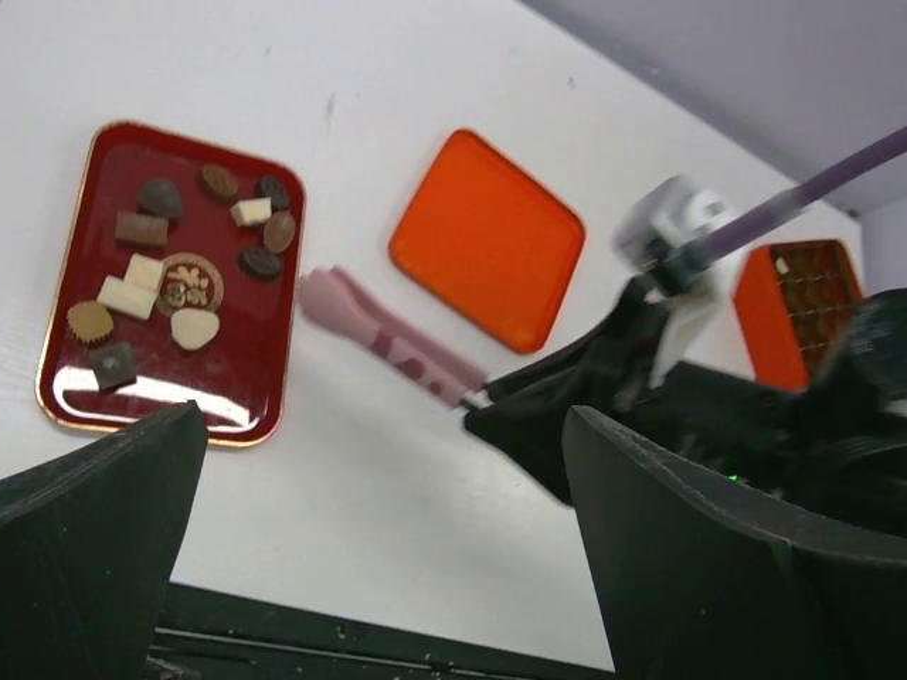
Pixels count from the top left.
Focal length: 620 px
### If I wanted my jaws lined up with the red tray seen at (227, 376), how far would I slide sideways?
135 millimetres left.

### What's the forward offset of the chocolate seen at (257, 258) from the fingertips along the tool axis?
284 millimetres.

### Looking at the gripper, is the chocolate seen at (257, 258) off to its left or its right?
Left.

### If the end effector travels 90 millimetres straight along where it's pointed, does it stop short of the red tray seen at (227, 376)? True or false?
True.

